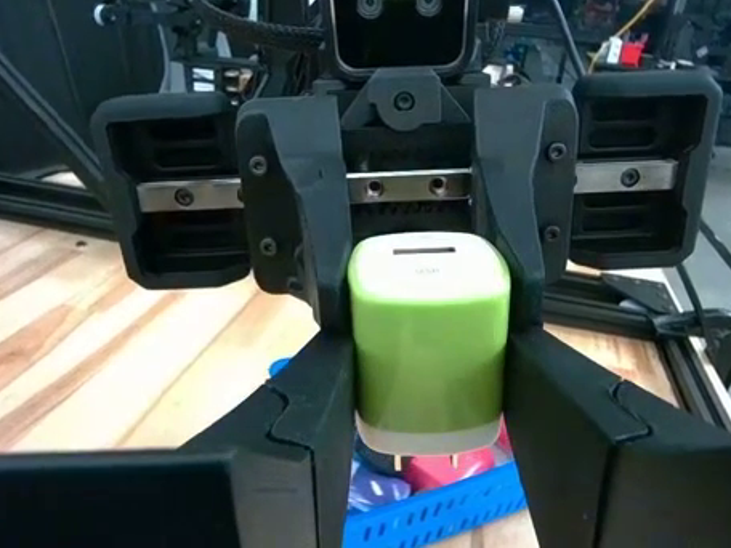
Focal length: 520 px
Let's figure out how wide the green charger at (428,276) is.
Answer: 1.1 inches
